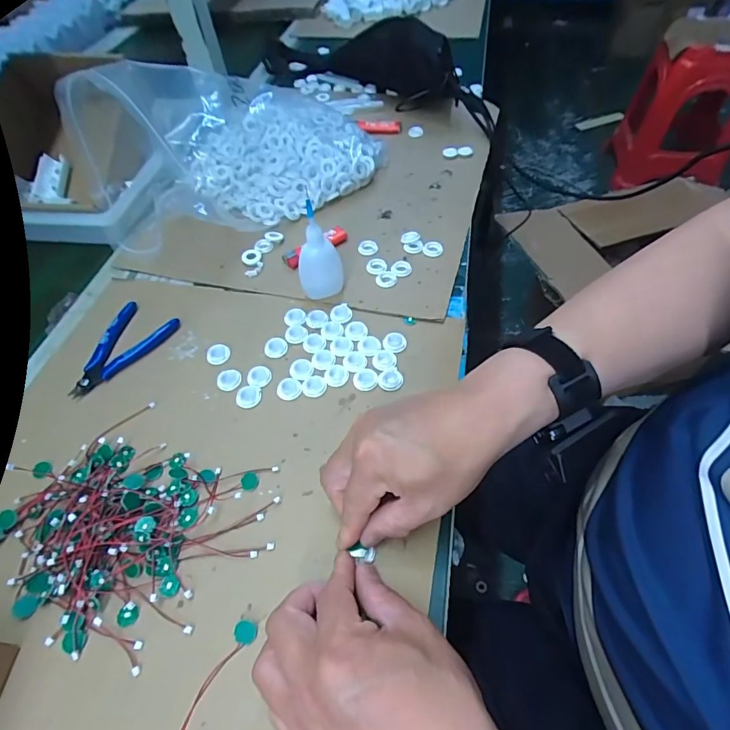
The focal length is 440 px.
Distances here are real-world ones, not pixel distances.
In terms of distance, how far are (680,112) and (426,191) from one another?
1.43 metres

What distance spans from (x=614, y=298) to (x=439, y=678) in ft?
0.90

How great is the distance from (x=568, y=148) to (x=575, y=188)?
0.28 m

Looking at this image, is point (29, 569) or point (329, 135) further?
point (329, 135)

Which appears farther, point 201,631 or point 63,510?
point 63,510

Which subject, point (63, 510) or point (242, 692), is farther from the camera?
point (63, 510)

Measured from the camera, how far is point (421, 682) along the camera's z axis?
22.6 centimetres

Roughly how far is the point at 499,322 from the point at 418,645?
1260mm

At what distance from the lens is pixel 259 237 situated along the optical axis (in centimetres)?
54.2

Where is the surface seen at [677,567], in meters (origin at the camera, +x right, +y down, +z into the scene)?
(0.180, 0.116, 0.254)

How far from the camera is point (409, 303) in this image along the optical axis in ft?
1.52

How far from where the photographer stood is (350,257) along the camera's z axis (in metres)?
0.52

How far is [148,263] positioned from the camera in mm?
529

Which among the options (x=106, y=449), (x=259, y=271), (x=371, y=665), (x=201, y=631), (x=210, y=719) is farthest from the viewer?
(x=259, y=271)

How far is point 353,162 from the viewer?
1.888 feet

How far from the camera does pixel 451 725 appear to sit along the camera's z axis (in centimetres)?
21.7

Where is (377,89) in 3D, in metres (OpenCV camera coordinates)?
(0.022, -0.482, 0.772)

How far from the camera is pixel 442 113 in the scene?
69.3cm

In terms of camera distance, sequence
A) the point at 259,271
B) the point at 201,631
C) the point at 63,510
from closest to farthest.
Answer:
1. the point at 201,631
2. the point at 63,510
3. the point at 259,271

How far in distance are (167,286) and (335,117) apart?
1.158 ft

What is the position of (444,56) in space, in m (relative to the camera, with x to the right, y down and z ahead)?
(0.119, -0.464, 0.663)

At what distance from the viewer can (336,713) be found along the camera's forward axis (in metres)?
0.22

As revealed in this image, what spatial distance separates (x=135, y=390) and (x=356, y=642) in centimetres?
31.1
